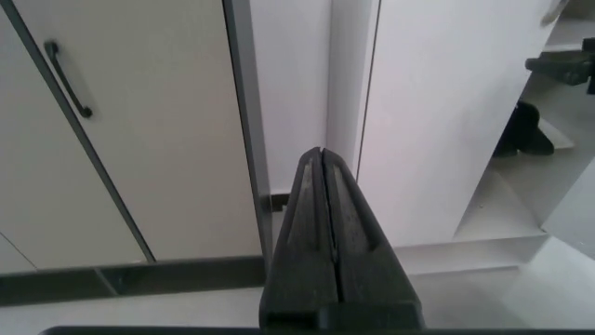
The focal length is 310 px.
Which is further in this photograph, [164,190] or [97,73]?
[164,190]

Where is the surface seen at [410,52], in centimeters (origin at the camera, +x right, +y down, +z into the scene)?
(15.5, -16.2, 41.4)

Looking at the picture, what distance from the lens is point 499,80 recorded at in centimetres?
45.0

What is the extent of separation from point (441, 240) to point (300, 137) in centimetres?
42.2

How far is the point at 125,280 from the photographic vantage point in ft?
2.316

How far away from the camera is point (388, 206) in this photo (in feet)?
1.983

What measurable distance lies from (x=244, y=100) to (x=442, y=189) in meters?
0.409

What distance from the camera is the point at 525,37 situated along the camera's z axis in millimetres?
413

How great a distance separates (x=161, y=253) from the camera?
0.634 metres

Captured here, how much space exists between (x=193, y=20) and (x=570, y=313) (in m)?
1.022

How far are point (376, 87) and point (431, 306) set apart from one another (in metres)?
0.579

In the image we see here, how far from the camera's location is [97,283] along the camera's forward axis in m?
0.707

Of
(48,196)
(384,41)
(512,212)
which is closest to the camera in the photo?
(384,41)

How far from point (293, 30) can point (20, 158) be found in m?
0.536

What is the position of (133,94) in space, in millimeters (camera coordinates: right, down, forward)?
(-229, -108, 425)

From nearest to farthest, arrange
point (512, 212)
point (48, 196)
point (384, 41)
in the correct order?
point (384, 41), point (48, 196), point (512, 212)

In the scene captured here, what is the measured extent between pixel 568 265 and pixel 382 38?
2.891 feet

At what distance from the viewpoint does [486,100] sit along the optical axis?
1.537 ft

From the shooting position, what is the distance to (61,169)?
0.490 m

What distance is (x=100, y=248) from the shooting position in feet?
2.012

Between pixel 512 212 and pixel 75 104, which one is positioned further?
pixel 512 212

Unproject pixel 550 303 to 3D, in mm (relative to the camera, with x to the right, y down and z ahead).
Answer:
(631, 329, 751)
